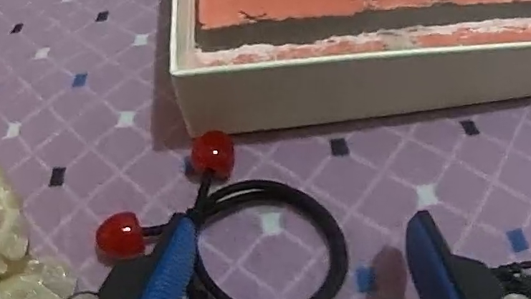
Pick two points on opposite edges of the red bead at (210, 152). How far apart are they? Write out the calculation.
True span ~ 1.5 cm
Edge pixels: (191, 149), (234, 157)
Span in pixels = sqrt((234 - 191)**2 + (157 - 149)**2) = 44 px
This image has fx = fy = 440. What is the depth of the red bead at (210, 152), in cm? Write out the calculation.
Depth = focal length * true span / span in pixels = 440 * 1.5 / 44 = 15.0 cm
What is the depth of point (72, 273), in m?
0.122
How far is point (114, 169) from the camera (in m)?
0.151
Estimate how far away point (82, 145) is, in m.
0.157
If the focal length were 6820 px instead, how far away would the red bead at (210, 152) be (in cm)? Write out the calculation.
Depth = focal length * true span / span in pixels = 6820 * 1.5 / 44 = 232.5 cm
